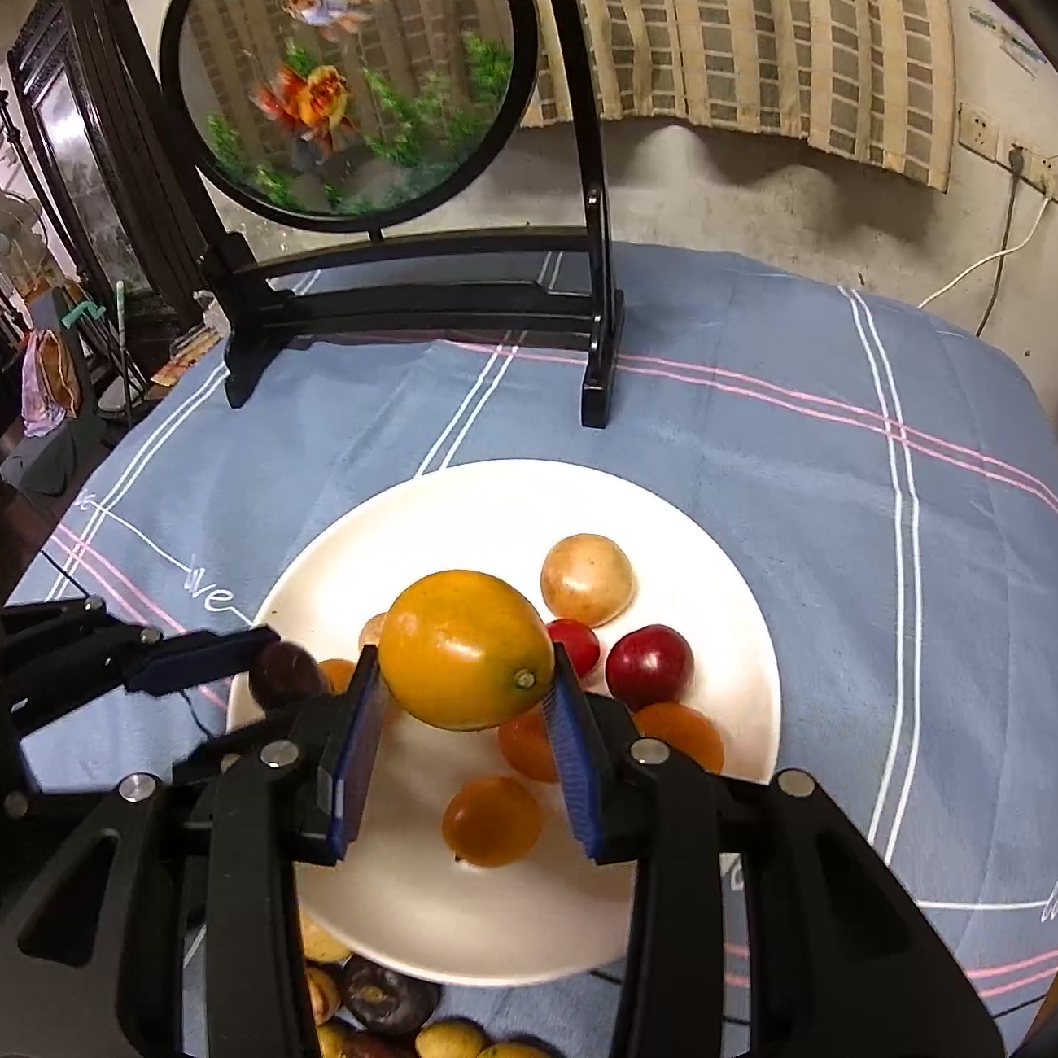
Is the large orange fruit at (468, 649) positioned nearer to the camera than the plate at (719, 554), or farther away from it? Answer with closer or farther. Format: JSON
=> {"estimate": "closer"}
Pretend the robot grabs the plate at (719, 554) and brings it to the large orange fruit at (468, 649). Does the gripper carry it left or right in the frame? Format: JSON
=> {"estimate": "left"}
Is the large orange fruit at (468, 649) narrow enough for the robot's fingers, which open to 3 inches? Format: JSON
=> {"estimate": true}
